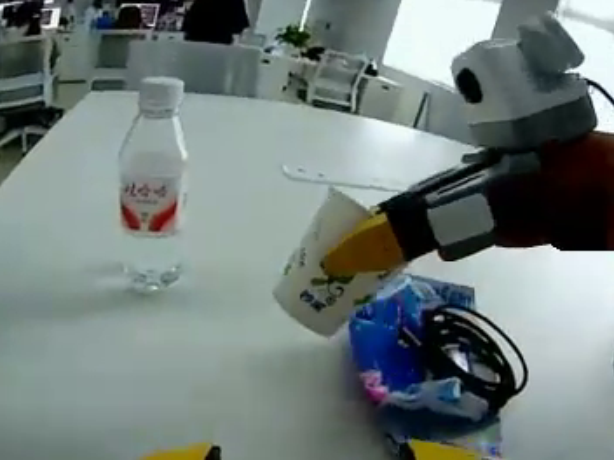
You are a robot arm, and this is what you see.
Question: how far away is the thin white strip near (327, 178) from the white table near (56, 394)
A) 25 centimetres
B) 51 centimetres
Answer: B

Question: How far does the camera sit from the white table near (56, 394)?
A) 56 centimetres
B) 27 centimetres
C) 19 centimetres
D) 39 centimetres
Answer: C

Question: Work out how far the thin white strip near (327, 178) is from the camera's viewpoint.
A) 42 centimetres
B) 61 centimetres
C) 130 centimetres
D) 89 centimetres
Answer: B

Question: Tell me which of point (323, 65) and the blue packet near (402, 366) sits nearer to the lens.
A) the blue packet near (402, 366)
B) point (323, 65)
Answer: A

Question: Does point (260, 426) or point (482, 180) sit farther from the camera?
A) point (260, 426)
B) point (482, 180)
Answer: A

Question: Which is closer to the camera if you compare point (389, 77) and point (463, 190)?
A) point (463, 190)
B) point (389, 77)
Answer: A

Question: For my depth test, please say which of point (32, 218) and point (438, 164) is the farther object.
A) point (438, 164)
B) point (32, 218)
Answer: A

